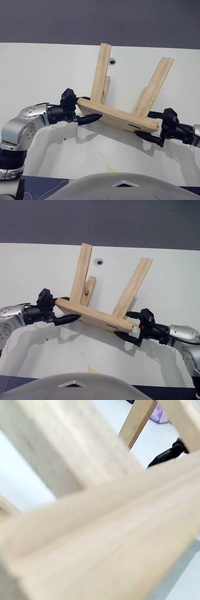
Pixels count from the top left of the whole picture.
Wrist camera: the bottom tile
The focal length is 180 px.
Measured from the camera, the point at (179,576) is 202mm away.
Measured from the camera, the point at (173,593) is 183mm away.
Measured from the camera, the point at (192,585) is 197mm away.
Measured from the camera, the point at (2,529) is 52mm away.
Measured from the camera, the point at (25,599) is 44mm away.
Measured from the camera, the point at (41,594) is 42mm away.
